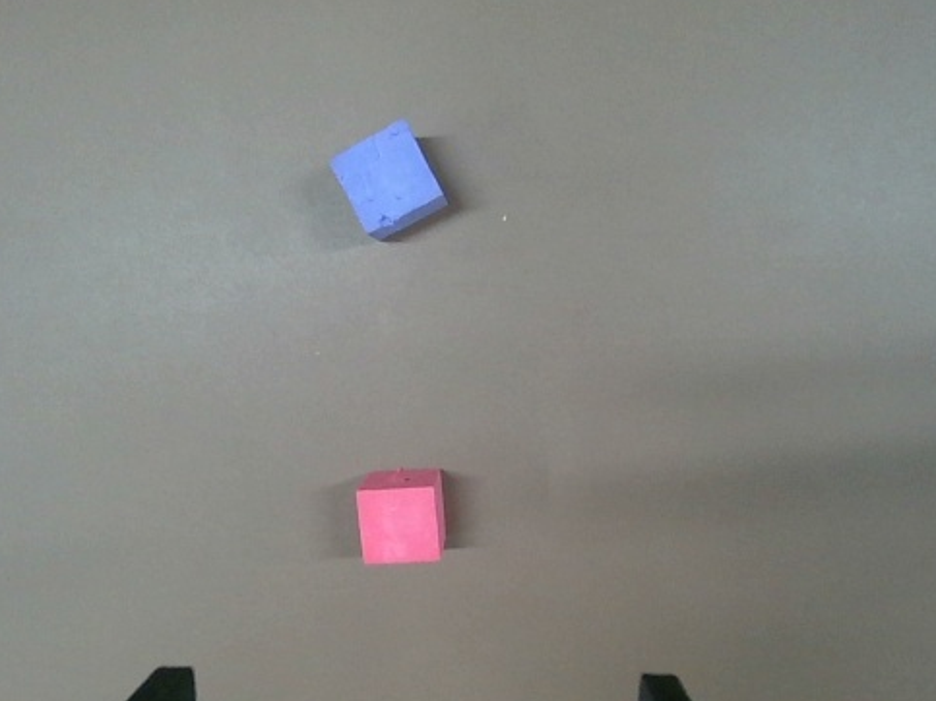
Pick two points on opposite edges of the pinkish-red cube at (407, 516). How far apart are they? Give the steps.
Physical span ≈ 6.8 cm
Edge pixels: (356, 519), (445, 514)
Span in the image = √((445 − 356)² + (519 − 514)²) = 89 px
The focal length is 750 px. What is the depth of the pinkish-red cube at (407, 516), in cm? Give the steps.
Distance from the camera = focal length × physical span ÷ span in the image = 750 × 6.8 ÷ 89 = 57.3 cm
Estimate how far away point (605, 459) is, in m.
0.618
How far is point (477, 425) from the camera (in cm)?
61.7
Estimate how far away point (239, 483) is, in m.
0.633
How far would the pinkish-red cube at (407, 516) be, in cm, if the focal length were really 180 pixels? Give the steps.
Distance from the camera = focal length × physical span ÷ span in the image = 180 × 6.8 ÷ 89 = 13.8 cm
